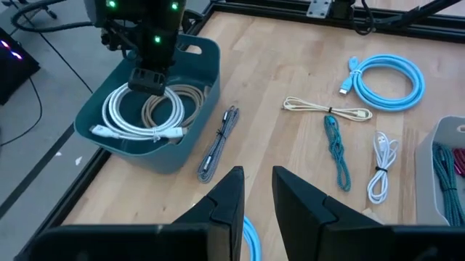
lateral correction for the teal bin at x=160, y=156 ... Left
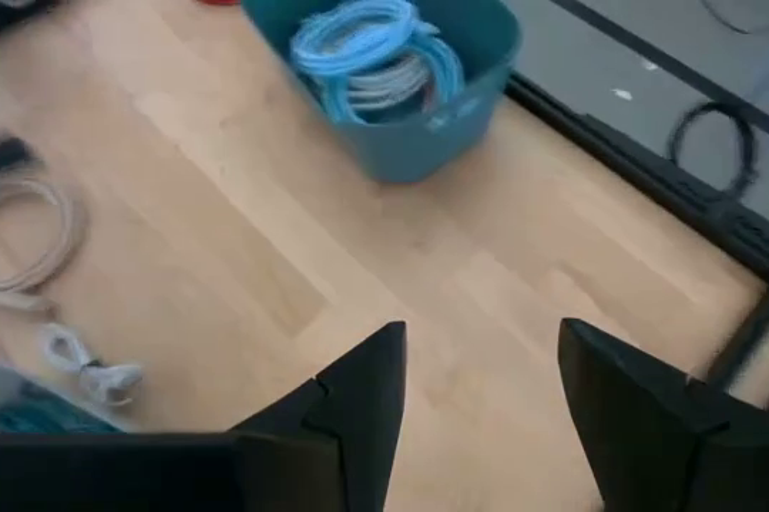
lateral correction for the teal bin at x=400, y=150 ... Left
